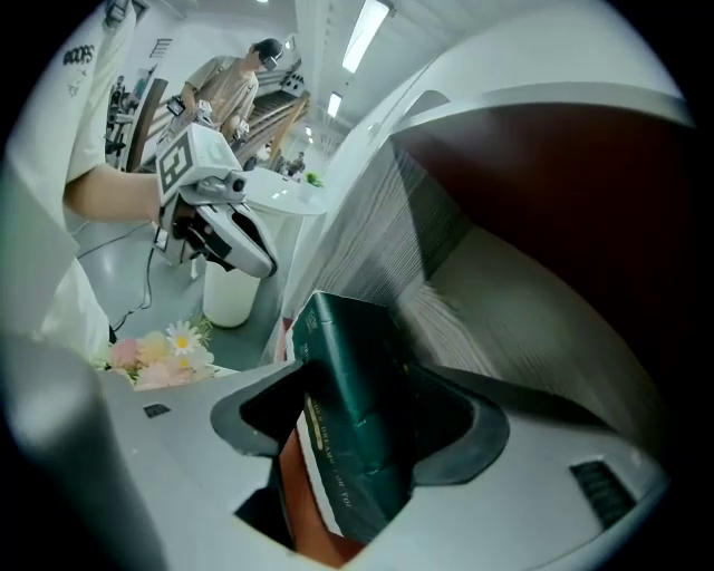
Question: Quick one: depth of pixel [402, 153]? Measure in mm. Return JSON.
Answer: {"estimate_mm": 119}

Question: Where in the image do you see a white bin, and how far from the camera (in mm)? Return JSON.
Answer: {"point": [229, 296], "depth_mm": 768}

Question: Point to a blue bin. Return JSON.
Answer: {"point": null}

